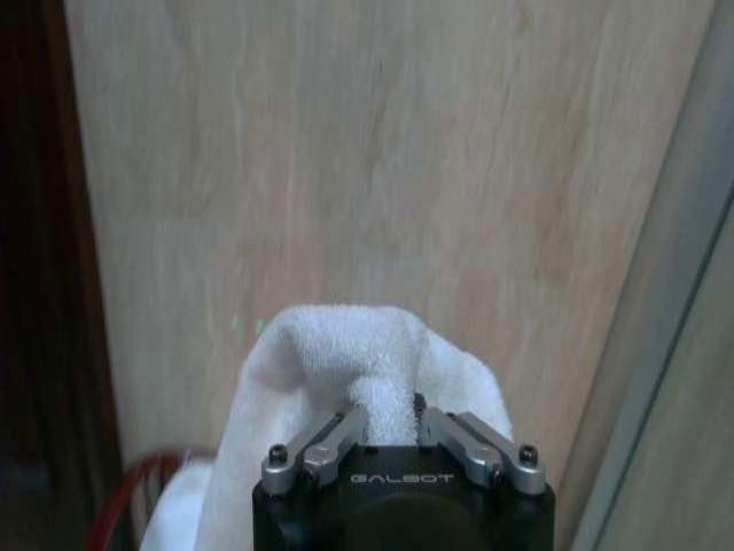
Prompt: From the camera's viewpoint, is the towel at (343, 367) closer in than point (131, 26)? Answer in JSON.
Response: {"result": true}

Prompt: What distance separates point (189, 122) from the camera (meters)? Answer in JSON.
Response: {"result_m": 0.315}

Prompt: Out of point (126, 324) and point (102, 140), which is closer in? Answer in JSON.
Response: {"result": "point (102, 140)"}

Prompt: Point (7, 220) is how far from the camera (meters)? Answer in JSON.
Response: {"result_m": 0.331}

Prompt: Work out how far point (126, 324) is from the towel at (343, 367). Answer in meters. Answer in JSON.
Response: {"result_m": 0.303}

